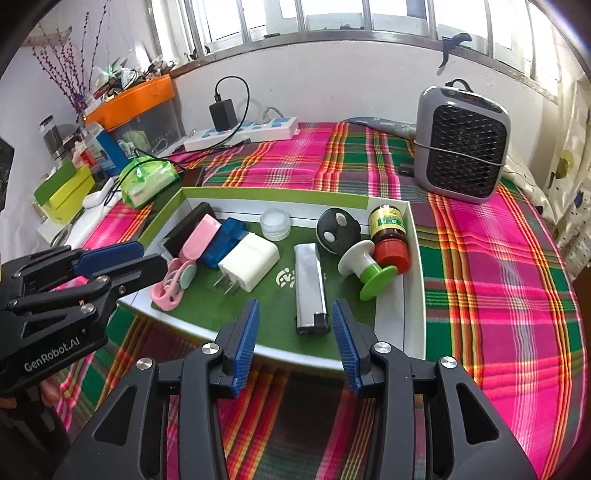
Q: Of the surface at (294, 267) and the silver lighter at (310, 284), which sits deeper in the scene? Reply in plain English.
A: It's the surface at (294, 267).
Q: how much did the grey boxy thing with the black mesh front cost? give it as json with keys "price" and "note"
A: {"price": null, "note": "can't tell the price from a photo"}
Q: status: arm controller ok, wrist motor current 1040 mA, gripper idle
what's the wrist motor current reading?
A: 1040 mA
Q: Judge whether the green-and-white spool at (365, 269) lies more than 23 cm away from the camera.
A: nope
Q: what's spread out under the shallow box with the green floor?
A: a plaid tablecloth
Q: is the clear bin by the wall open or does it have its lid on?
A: lid on
